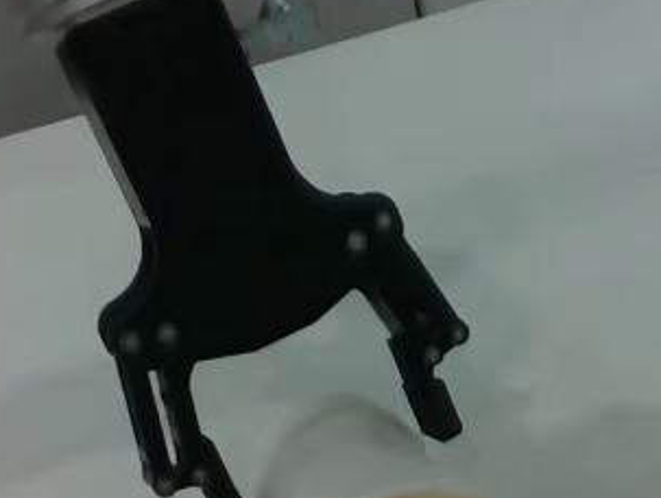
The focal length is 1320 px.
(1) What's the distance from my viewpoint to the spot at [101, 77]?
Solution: 0.325m
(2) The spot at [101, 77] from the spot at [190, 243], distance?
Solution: 0.046m
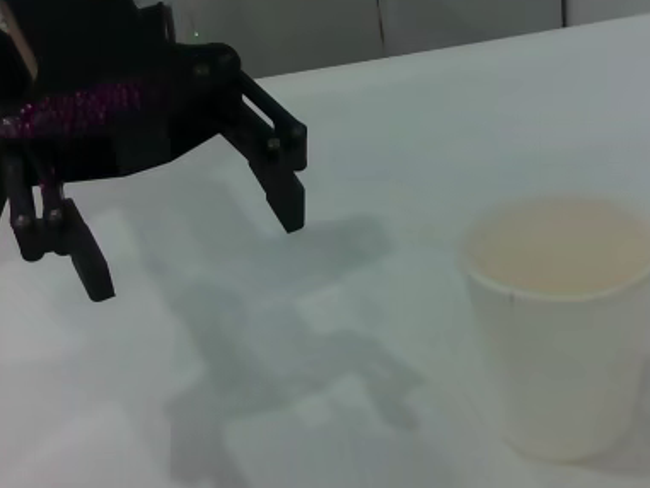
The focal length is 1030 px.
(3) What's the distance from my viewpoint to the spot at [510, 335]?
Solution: 0.356m
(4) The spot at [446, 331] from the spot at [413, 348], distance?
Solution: 0.019m
